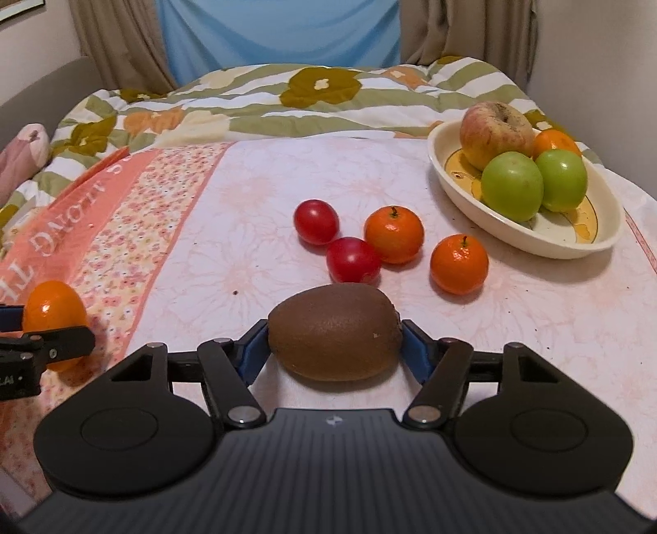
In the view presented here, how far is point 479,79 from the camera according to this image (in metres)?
0.862

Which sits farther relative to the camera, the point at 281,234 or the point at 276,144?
the point at 276,144

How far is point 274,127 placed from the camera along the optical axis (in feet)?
2.393

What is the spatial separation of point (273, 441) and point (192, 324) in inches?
5.86

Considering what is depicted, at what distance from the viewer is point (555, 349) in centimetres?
14.5

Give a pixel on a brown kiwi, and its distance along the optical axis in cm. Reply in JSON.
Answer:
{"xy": [335, 332], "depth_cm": 11.7}

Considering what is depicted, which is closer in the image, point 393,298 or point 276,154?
point 393,298

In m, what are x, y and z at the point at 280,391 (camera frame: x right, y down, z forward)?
(-0.027, 0.072, 0.147)

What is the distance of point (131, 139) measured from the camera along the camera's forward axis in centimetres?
78.2

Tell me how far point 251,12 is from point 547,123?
131.1 centimetres

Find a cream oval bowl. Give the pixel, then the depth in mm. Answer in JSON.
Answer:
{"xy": [575, 246], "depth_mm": 153}

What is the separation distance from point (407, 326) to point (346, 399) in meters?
0.052

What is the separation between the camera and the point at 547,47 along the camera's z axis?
32.62 inches

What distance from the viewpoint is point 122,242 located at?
23.2 centimetres

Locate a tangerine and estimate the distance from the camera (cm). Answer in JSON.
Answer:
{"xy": [556, 141], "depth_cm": 22.5}

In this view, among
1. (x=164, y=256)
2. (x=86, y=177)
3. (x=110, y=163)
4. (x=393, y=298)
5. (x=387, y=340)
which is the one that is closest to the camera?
(x=387, y=340)

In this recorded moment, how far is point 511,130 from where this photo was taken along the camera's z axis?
0.210m

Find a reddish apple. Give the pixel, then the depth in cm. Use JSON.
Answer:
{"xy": [495, 134], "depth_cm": 21.3}

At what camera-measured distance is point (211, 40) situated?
1.150m

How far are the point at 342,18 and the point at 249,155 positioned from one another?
1.266 meters

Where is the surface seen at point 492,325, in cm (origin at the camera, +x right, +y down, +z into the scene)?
(9.6, 4.4, 16.3)
